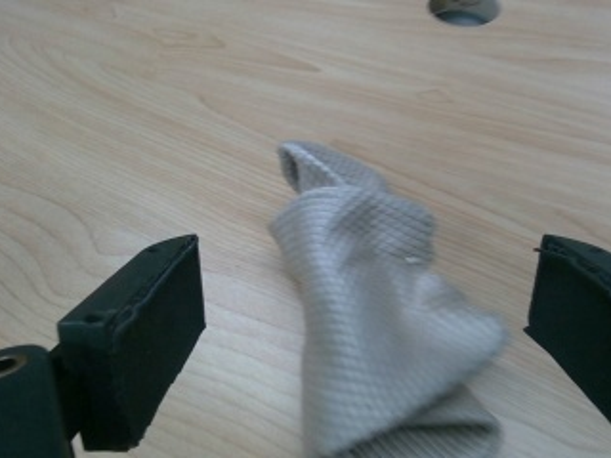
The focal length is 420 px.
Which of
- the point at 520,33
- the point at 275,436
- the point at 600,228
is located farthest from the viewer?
the point at 520,33

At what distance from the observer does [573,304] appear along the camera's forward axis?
0.08 metres

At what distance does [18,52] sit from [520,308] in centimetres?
35.5

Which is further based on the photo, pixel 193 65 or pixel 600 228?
pixel 193 65

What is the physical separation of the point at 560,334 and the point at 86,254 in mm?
195

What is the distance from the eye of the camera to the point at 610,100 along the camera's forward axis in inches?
8.64

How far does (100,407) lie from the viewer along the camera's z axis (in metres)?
0.07

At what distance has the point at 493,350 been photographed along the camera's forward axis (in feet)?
0.50

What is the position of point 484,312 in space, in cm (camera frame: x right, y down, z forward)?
(7.2, 3.3, 16.2)

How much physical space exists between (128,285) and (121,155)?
0.18 metres

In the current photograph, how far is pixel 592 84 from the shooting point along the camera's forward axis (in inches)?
8.93

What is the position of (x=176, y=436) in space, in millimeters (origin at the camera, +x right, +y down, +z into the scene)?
(-46, 75, 153)

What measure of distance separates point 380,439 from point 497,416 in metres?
0.05

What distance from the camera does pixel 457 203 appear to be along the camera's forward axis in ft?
0.64

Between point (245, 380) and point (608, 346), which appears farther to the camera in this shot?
point (245, 380)

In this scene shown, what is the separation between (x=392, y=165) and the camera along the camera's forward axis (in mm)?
210

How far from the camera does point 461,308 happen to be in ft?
0.53
